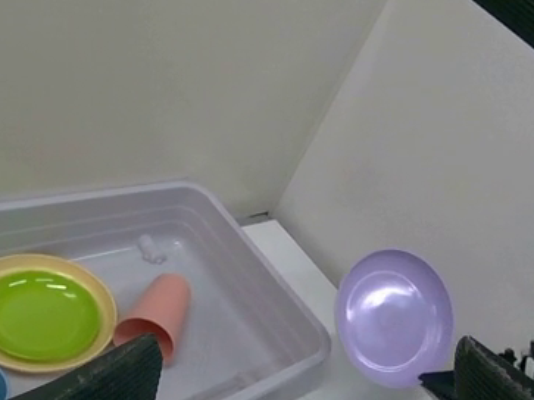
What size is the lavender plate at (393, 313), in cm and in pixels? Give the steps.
Real size ≈ 19.4 cm
Edges: (380, 252), (409, 386)
Size in the image = √((409 − 380)² + (386 − 252)²) = 137 px
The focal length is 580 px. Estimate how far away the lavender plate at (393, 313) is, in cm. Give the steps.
Distance = focal length × real size ÷ size in the image = 580 × 19.4 ÷ 137 = 82.1 cm
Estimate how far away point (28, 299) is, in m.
0.793
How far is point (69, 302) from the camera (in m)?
0.822
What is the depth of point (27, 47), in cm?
62.8
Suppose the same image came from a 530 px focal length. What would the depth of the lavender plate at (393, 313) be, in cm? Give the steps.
Distance = focal length × real size ÷ size in the image = 530 × 19.4 ÷ 137 = 75.1 cm
